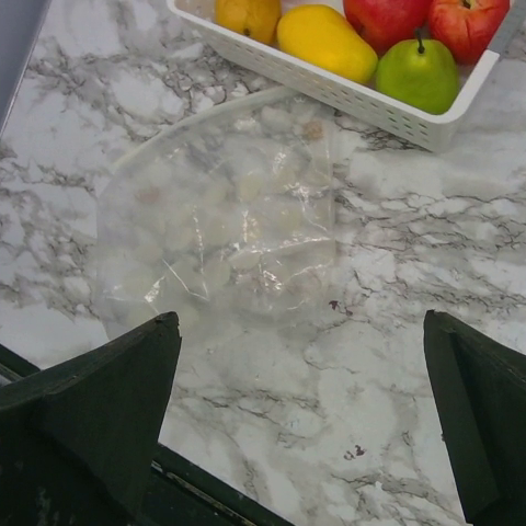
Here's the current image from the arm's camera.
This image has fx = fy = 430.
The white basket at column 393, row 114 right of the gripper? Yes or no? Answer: Yes
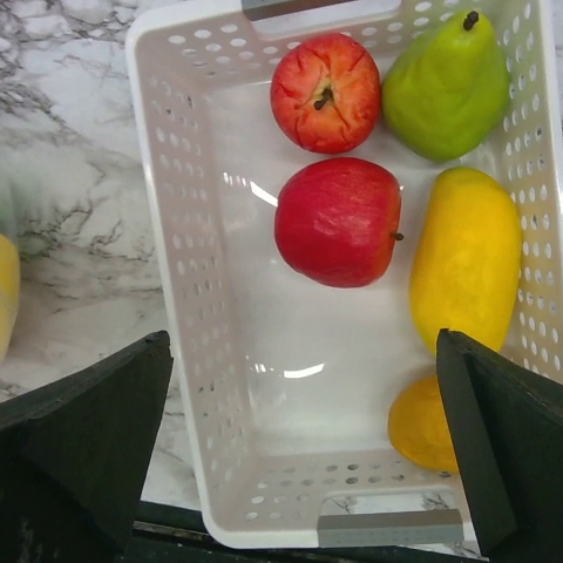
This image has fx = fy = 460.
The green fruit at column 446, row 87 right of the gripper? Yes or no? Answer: Yes
